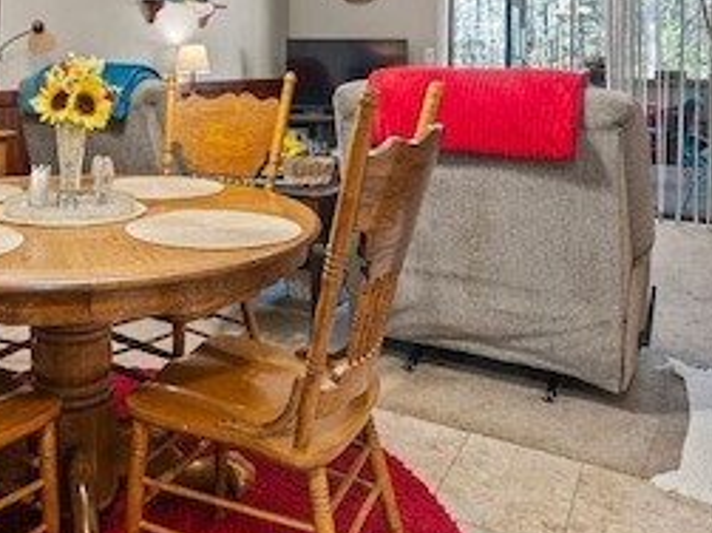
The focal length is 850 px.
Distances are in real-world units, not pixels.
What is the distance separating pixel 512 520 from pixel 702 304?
2388 millimetres

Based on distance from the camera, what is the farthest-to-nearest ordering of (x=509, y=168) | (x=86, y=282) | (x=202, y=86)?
(x=202, y=86) → (x=509, y=168) → (x=86, y=282)

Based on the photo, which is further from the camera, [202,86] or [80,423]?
[202,86]

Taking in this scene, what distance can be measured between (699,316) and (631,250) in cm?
140

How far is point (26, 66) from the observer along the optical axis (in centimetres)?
419

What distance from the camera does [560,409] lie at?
2.92 metres

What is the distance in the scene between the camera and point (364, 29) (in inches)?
274

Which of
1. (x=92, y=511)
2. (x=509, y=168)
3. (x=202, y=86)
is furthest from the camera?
(x=202, y=86)

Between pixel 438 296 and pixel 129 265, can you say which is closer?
pixel 129 265

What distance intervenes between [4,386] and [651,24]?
18.7 ft

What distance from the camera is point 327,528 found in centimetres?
152

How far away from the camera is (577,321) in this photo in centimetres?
288

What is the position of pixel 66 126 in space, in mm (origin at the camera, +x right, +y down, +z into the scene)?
(-641, -308, 1795)

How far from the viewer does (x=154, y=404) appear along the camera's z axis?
1.60 m

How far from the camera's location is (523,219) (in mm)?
2846

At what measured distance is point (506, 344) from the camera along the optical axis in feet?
9.89

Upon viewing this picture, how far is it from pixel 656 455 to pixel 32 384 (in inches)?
68.0

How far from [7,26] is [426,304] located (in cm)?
256

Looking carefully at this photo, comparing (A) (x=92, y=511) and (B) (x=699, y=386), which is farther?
(B) (x=699, y=386)

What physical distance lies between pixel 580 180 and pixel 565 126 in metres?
0.19

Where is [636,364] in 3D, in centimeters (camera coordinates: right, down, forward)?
(94, 31, 333)

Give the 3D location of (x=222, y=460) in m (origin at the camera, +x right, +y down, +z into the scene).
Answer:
(-0.31, 0.43, 1.99)

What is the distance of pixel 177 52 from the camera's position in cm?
516
